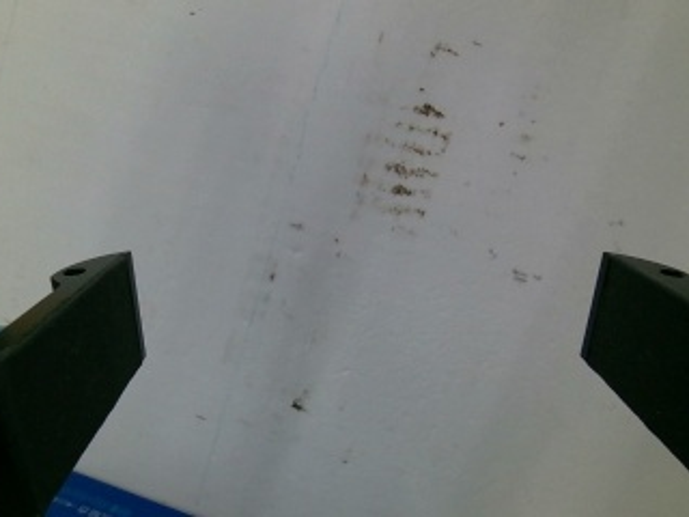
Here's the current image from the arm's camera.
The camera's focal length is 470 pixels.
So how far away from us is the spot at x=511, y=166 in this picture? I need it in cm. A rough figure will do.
26 cm or so.

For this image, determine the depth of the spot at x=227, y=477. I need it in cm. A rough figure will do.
27 cm.

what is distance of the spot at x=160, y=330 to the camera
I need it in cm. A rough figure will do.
27 cm from the camera.

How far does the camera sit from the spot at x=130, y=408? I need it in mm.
Maybe 269 mm.

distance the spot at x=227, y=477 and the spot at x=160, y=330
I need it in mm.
Looks like 95 mm.

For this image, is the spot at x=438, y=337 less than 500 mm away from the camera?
yep

